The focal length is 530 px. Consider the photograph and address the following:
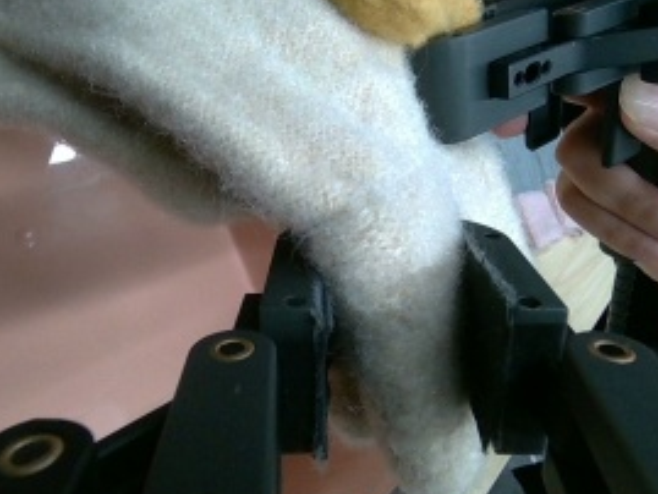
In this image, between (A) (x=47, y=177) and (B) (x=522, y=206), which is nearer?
(A) (x=47, y=177)

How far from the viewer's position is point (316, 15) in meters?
0.108

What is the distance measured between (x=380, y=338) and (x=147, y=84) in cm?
5.1

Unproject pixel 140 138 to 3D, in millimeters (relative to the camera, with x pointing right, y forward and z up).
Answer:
(-29, 83, 17)

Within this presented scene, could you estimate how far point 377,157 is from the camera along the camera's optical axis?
95 millimetres

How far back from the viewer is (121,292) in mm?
218

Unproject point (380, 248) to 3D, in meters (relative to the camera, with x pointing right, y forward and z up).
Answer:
(0.008, 0.081, 0.000)

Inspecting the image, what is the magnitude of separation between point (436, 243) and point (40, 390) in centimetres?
16.6

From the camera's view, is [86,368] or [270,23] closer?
[270,23]

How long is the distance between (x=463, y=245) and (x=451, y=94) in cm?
4.7

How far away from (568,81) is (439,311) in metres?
0.083

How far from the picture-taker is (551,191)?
532 millimetres

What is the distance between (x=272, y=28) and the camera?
10.5cm

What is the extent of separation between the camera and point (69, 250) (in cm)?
20.8

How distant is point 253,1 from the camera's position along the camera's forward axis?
10.5 cm

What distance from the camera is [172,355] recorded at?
227 mm

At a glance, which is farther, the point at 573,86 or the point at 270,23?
the point at 573,86

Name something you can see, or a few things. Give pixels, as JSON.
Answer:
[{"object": "cream animal-face glove", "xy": [228, 99]}]
